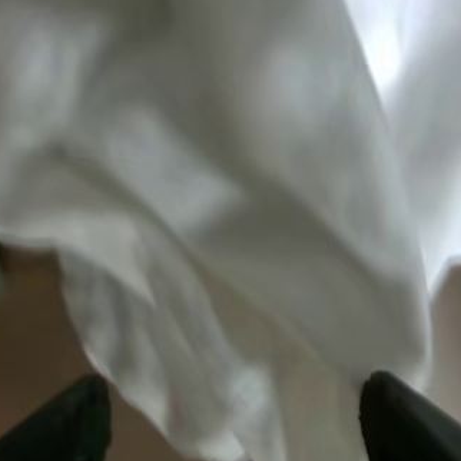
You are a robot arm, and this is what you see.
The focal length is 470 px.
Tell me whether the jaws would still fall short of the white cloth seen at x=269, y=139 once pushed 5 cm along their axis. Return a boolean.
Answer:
True
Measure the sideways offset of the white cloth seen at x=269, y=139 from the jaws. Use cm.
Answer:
1.1 cm to the right.
